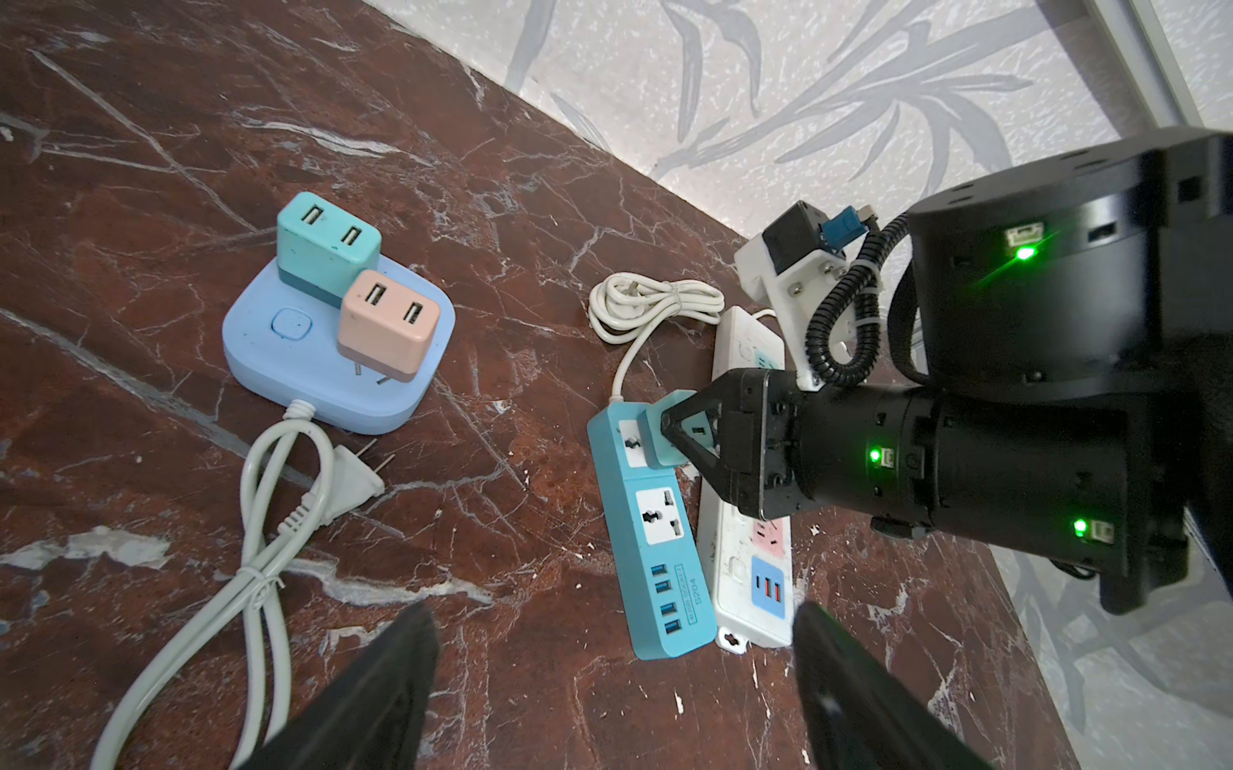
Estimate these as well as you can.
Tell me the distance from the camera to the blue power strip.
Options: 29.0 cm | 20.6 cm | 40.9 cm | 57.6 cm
29.0 cm
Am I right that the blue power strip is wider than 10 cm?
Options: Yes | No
No
